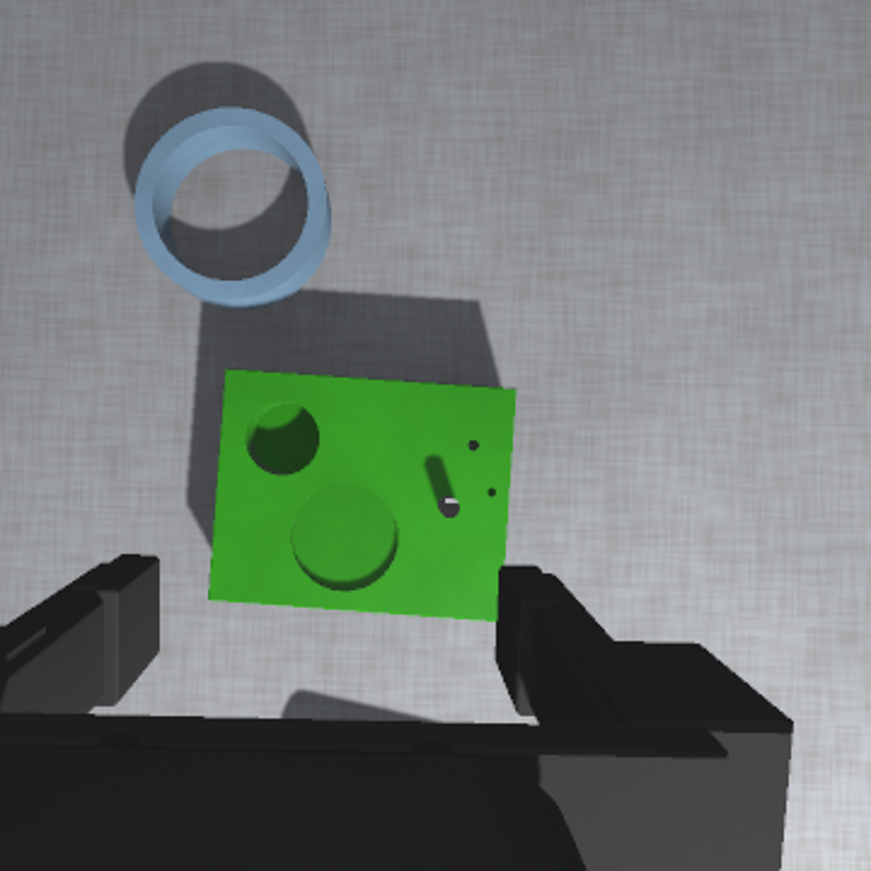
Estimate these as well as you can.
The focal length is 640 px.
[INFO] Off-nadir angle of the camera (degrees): 3
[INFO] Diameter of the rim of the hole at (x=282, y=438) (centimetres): 3.4
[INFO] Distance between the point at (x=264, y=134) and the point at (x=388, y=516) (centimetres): 19.5
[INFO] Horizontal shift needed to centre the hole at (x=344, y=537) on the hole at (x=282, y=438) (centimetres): 5.4
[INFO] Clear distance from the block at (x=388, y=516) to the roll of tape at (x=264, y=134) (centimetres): 3.5
